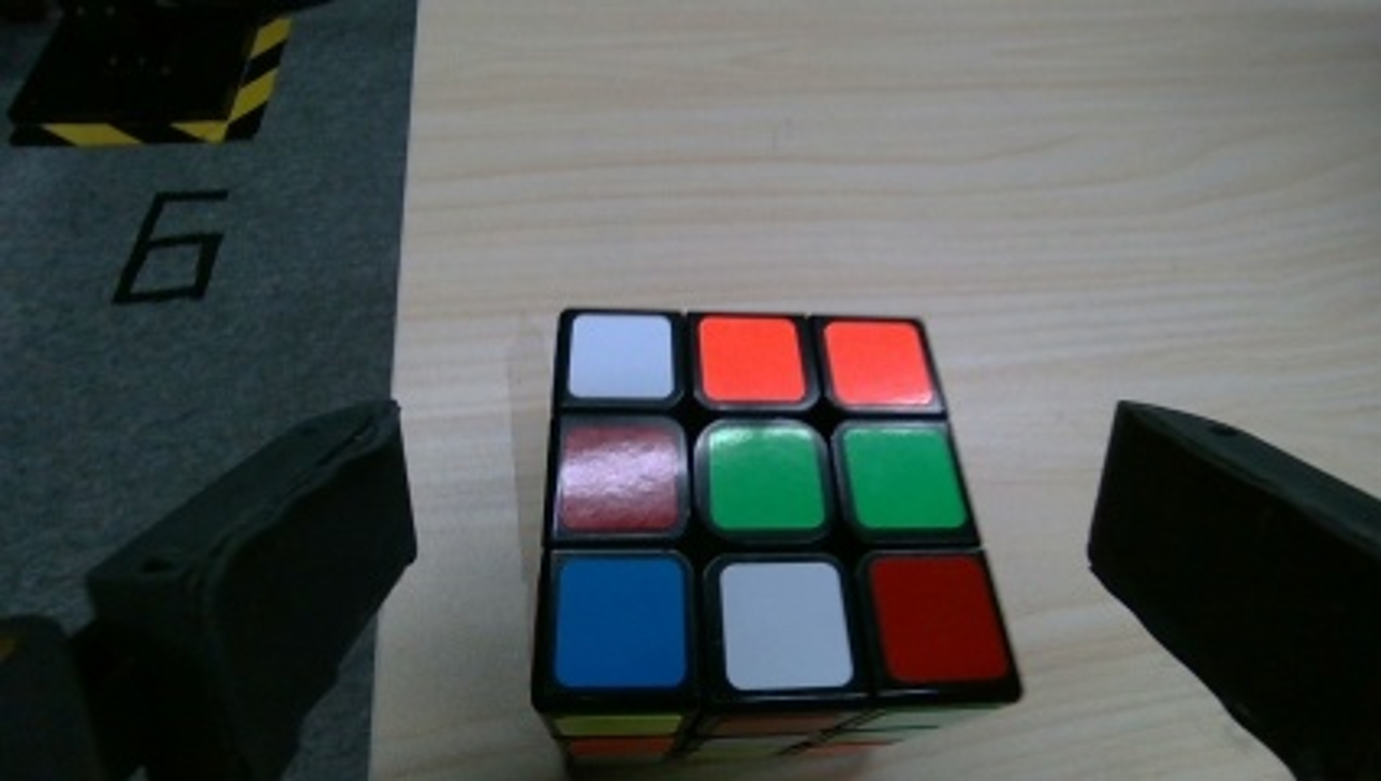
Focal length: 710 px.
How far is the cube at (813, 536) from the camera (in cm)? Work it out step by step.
Actual size ≈ 5.5 cm
Opposite edges: (542, 536), (978, 536)
Size in pixels = 978 - 542 = 436 px
Depth = focal length * actual size / size in pixels = 710 * 5.5 / 436 = 9.0 cm
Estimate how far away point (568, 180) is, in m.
0.20
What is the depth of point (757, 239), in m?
0.19
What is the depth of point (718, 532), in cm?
8.8
